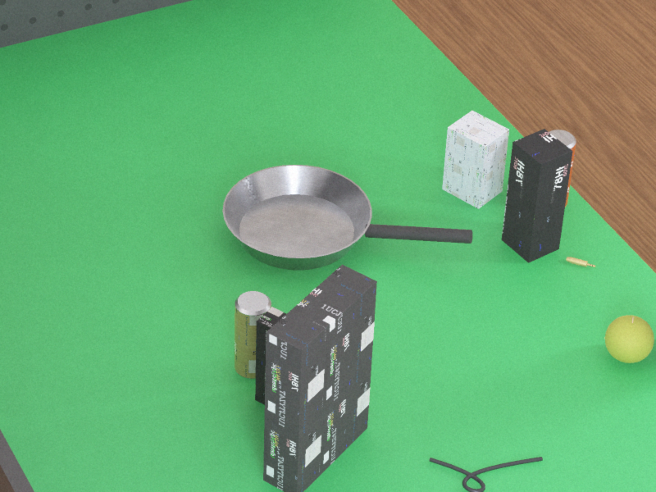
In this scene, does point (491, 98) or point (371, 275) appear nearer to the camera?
point (371, 275)

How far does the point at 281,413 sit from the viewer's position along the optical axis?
2.72 m

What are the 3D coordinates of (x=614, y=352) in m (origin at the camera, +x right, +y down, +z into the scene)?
(0.430, 0.159, 3.011)

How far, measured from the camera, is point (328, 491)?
2814 millimetres

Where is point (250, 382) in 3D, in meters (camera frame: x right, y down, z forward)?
(-0.115, 0.203, 2.978)

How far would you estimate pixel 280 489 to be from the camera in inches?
110.71

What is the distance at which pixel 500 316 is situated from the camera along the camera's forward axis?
311.0 centimetres

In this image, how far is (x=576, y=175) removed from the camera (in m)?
4.57

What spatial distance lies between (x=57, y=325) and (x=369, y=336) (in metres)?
0.54

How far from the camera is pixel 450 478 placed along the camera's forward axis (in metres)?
2.84

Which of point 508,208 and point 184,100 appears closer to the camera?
point 508,208

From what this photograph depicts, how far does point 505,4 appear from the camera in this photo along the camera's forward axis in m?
5.12

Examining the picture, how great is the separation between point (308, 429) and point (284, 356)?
14.2cm

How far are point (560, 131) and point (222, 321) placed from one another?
0.64 meters

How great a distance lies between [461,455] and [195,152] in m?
0.81

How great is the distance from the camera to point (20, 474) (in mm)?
2284

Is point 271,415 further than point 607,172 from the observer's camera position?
No
